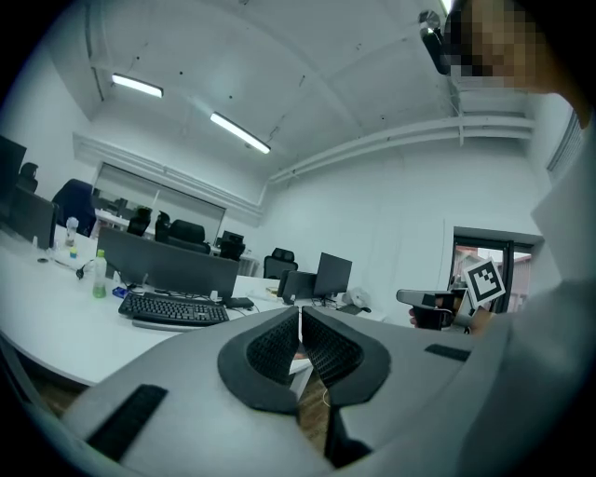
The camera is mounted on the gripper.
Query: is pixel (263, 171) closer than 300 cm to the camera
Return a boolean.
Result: false
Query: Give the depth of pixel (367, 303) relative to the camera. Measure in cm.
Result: Its depth is about 132.9 cm.
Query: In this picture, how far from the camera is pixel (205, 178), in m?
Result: 2.839 m.
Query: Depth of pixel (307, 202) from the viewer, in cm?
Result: Its depth is about 275.9 cm.
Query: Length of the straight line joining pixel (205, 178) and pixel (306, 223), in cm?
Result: It comes to 264.0 cm.
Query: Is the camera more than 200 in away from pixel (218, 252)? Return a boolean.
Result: false
